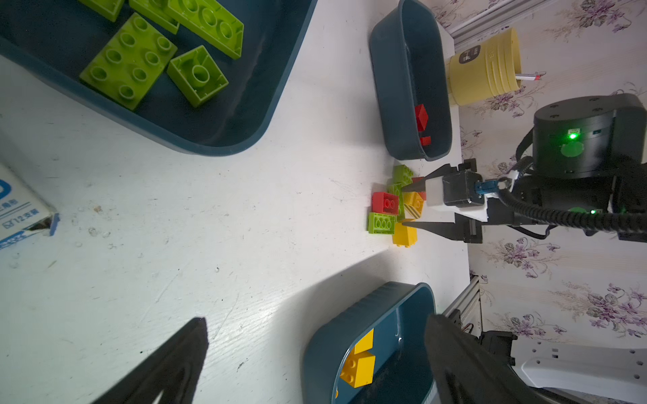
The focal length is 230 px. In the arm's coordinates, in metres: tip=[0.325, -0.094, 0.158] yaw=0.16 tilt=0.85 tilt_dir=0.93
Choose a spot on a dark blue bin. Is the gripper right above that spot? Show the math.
Dark blue bin: pixel (55, 34)
Where the gripper would land: (212, 270)
Offset right in the picture ≈ -0.105 m
Offset up in the picture ≈ 0.157 m
Picture right, in the arm's axes = (cos(yaw), sin(yaw)) = (cos(0.16), sin(0.16)) = (0.987, 0.159)
Picture up, in the arm's axes = (-sin(yaw), cos(yaw)) = (-0.159, 0.987)
Move = offset right × picture right + offset up × picture up = -0.105 × (0.987, 0.159) + 0.157 × (-0.159, 0.987) = (-0.129, 0.138) m
Target = tip + move = (0.325, -0.094) + (-0.129, 0.138) = (0.196, 0.044) m
Distance to move = √((-0.129)² + 0.138²) = 0.189 m
Lined up (within 0.02 m)? 0.189 ≥ 0.02, so no
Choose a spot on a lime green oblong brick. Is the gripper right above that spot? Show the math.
Lime green oblong brick: pixel (122, 72)
Where the gripper would land: (212, 270)
Offset right in the picture ≈ -0.071 m
Offset up in the picture ≈ 0.143 m
Picture right, in the arm's axes = (cos(yaw), sin(yaw)) = (cos(0.16), sin(0.16)) = (0.987, 0.159)
Picture up, in the arm's axes = (-sin(yaw), cos(yaw)) = (-0.159, 0.987)
Move = offset right × picture right + offset up × picture up = -0.071 × (0.987, 0.159) + 0.143 × (-0.159, 0.987) = (-0.093, 0.130) m
Target = tip + move = (0.325, -0.094) + (-0.093, 0.130) = (0.232, 0.036) m
Distance to move = √((-0.093)² + 0.130²) = 0.160 m
Lined up (within 0.02 m)? 0.160 ≥ 0.02, so no
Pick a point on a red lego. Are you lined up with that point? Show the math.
Red lego: pixel (385, 201)
Where the gripper would land: (212, 270)
Offset right in the picture ≈ 0.255 m
Offset up in the picture ≈ 0.071 m
Picture right, in the arm's axes = (cos(yaw), sin(yaw)) = (cos(0.16), sin(0.16)) = (0.987, 0.159)
Picture up, in the arm's axes = (-sin(yaw), cos(yaw)) = (-0.159, 0.987)
Move = offset right × picture right + offset up × picture up = 0.255 × (0.987, 0.159) + 0.071 × (-0.159, 0.987) = (0.240, 0.111) m
Target = tip + move = (0.325, -0.094) + (0.240, 0.111) = (0.565, 0.017) m
Distance to move = √(0.240² + 0.111²) = 0.264 m
Lined up (within 0.02 m)? 0.264 ≥ 0.02, so no
